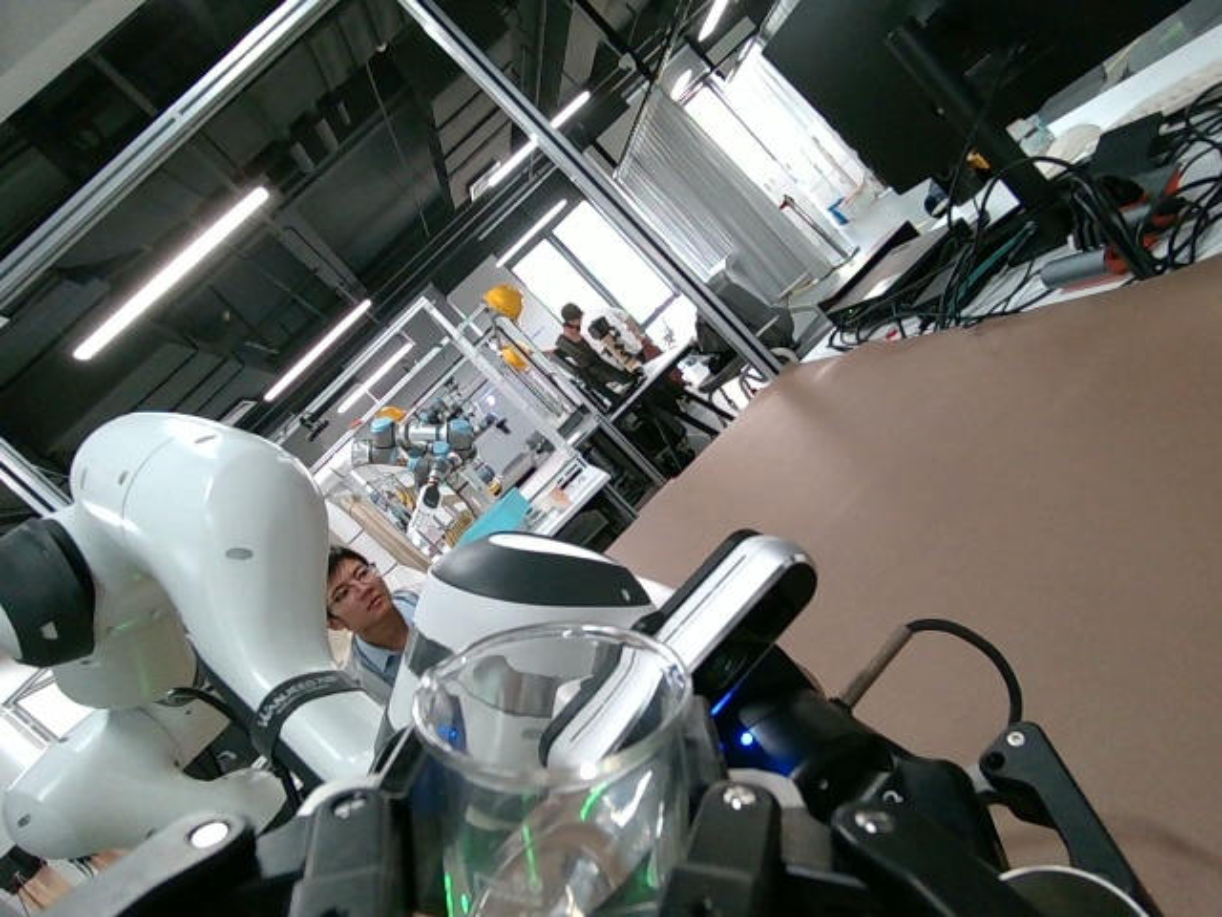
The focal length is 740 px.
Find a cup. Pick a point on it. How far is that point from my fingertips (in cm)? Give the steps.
Where the fingertips would meet: at (566, 731), depth ≈ 16.4 cm
Cup: at (548, 726), depth ≈ 16.2 cm
Forward = object depth - fingertip depth = 16.2 - 16.4 = -0.2 cm
Right of the fingertips ≈ -0.4 cm
Down from the fingertips ≈ -0.1 cm
Total distance = sqrt(forward^2 + right^2 + down^2) = sqrt((-0.2)^2 + (-0.4)^2 + (-0.1)^2) = 0.5 cm
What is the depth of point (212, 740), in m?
0.758
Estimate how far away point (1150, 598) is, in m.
0.385
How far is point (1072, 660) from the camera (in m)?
0.393
